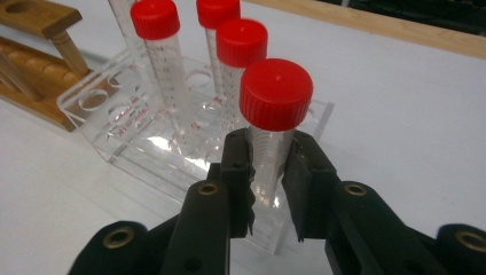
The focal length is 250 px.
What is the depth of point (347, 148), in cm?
21.6
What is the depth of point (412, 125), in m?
0.228
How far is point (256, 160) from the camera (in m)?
0.082
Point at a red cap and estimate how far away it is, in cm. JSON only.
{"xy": [275, 94], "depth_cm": 5.5}
